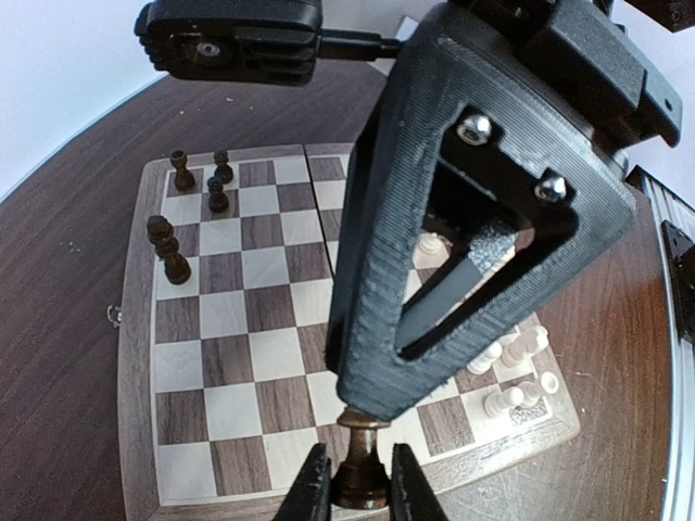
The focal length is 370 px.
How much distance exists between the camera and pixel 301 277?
9.29 inches

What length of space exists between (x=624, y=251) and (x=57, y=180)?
630 millimetres

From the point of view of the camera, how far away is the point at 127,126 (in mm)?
339

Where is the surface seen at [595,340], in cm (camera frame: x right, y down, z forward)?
(21.2, 6.1, 27.4)

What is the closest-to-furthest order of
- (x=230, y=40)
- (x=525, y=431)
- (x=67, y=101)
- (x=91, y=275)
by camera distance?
(x=230, y=40) → (x=525, y=431) → (x=91, y=275) → (x=67, y=101)

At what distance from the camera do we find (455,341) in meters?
0.07

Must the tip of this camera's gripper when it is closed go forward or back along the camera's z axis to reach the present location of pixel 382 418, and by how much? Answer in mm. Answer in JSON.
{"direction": "back", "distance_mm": 18}

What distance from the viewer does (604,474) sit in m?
0.21

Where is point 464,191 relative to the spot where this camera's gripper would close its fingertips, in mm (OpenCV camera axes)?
(36, -80, 27)

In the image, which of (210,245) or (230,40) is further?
(210,245)

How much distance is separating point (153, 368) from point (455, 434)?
0.18 m

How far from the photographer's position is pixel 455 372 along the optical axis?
0.07m

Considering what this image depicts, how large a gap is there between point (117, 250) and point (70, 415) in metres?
0.14

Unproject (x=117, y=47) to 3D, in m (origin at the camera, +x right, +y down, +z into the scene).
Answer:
(-0.306, -0.286, 0.337)

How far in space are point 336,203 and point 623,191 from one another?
226 millimetres

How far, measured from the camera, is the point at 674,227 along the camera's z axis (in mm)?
389

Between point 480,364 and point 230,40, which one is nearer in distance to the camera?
point 230,40

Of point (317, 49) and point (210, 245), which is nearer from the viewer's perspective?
point (317, 49)

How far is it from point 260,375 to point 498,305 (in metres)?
0.16

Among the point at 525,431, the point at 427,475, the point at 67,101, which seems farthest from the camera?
the point at 67,101

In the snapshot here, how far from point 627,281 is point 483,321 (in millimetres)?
363

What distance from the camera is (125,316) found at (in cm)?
20.1

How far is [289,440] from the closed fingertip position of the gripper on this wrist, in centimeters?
10.1

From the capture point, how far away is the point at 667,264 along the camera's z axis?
353 mm

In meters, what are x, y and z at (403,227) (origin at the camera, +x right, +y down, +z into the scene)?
(0.009, -0.008, 0.068)

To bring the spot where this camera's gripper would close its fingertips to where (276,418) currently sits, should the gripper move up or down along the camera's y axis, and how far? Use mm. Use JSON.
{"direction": "down", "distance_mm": 27}

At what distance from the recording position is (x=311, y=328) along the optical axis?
217 mm
